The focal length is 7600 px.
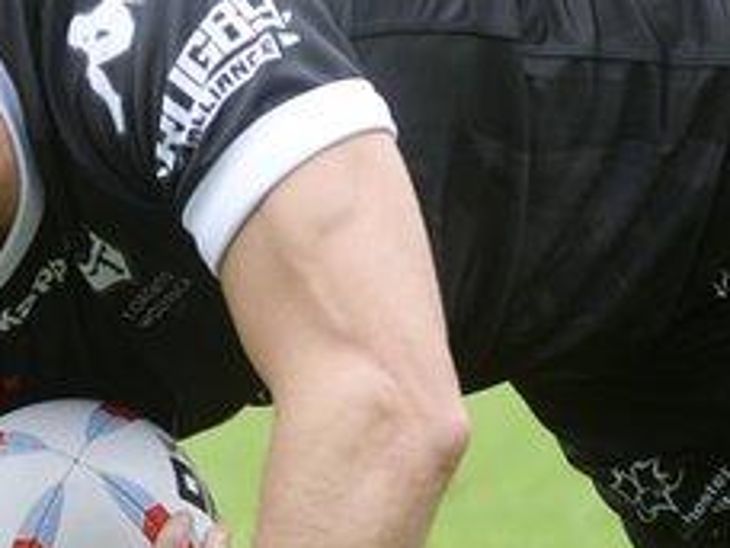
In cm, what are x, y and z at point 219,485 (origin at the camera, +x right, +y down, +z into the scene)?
(-41, 59, 2123)

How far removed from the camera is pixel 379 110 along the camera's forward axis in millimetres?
9754

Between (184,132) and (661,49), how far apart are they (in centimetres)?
167

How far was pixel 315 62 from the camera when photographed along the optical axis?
974 centimetres

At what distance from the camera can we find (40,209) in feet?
34.9

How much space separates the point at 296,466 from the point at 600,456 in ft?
10.3

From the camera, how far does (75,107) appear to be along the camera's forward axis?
10248 millimetres

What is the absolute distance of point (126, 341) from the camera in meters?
11.3

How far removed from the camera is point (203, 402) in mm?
11608

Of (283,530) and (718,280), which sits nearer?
(283,530)

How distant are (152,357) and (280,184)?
1.74m

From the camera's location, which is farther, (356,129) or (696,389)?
(696,389)

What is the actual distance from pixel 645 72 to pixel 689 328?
2.54 ft

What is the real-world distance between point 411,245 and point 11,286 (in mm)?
1362

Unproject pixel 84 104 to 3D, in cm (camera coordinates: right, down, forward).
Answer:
(-37, -23, 1018)

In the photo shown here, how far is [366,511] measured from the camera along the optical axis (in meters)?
9.55

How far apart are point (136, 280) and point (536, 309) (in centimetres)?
70

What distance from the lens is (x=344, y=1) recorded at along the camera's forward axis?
414 inches

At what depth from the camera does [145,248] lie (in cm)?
1066

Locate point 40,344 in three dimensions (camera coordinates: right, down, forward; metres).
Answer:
(-0.48, 0.10, 11.25)

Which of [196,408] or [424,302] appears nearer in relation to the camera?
[424,302]
